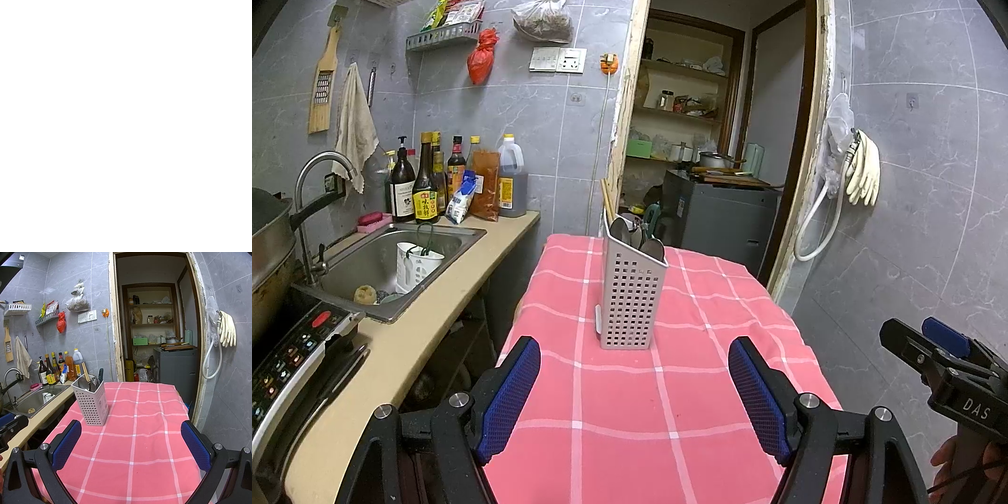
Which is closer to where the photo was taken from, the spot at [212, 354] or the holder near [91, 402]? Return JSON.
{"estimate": "holder near [91, 402]"}
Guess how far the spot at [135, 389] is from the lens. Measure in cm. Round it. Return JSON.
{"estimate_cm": 63}
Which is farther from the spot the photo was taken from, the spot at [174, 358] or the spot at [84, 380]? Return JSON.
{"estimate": "spot at [174, 358]"}
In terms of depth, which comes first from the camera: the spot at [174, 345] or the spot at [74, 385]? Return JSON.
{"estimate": "spot at [74, 385]"}
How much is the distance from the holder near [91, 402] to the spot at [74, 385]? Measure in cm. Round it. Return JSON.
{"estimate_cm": 8}
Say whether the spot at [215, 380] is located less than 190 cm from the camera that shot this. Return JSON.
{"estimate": true}
